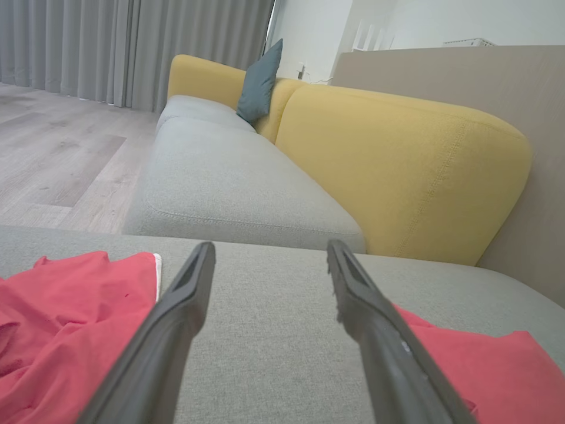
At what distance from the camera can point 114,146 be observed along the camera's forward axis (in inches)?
72.42

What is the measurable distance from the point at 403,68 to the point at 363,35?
0.664 metres

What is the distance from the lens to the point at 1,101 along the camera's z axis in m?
2.123

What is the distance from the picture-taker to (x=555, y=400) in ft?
0.820

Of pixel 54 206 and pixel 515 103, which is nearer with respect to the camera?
pixel 515 103

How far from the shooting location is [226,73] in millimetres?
2548

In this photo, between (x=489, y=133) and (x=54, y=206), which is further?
(x=54, y=206)

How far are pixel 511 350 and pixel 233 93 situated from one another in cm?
270.2

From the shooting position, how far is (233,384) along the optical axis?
0.718 feet

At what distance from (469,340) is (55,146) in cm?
203.4

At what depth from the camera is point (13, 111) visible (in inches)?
77.75

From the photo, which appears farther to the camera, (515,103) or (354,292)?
(515,103)

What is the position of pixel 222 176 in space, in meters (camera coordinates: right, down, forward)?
(-0.150, -0.089, 0.721)

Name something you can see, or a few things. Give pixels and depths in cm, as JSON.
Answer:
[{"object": "yellow backrest", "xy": [399, 171], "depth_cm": 73.1}]

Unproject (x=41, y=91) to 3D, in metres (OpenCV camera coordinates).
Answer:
(-2.483, -1.249, 2.818)

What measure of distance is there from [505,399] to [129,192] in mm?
1412

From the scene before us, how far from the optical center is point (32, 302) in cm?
21.0

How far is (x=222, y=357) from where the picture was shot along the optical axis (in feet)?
0.777
